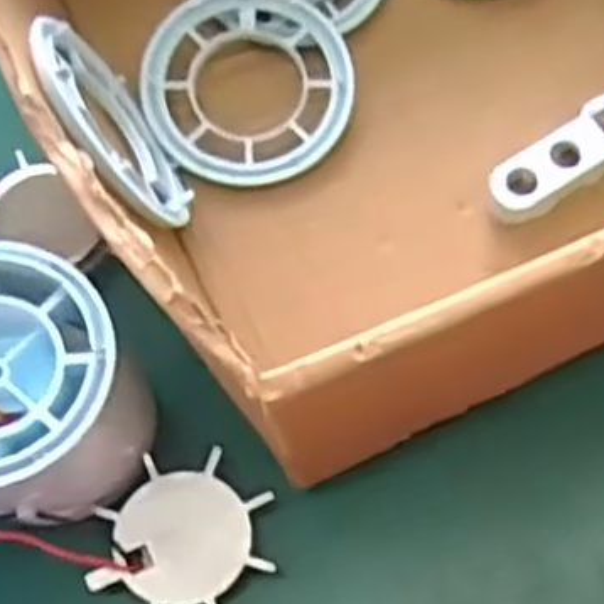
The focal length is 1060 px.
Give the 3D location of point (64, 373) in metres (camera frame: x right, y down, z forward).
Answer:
(-0.051, 0.016, 0.241)

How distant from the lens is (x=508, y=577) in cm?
25.8

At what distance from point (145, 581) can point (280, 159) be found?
0.119 metres

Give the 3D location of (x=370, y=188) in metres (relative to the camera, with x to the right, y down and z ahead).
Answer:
(0.020, -0.032, 0.301)

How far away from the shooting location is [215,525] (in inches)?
10.26

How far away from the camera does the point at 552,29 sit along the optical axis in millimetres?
314

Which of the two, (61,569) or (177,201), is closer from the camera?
(61,569)

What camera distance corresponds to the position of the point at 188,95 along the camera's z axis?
12.19 inches

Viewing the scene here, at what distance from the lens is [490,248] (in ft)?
0.952

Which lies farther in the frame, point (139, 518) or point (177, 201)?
point (177, 201)

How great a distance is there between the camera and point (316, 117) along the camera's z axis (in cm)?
30.4

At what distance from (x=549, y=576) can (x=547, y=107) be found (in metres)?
0.135

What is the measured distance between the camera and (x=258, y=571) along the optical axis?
0.258 metres

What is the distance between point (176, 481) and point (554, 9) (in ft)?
0.578

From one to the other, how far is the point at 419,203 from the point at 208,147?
60 millimetres

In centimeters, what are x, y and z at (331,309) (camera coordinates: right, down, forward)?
(0.8, 0.2, 28.8)

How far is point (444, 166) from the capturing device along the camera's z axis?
0.301 metres

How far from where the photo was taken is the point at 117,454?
0.893 feet

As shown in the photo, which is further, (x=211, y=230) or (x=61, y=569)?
(x=211, y=230)

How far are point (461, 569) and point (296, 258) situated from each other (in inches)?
3.76

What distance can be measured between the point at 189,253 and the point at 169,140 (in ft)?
0.105
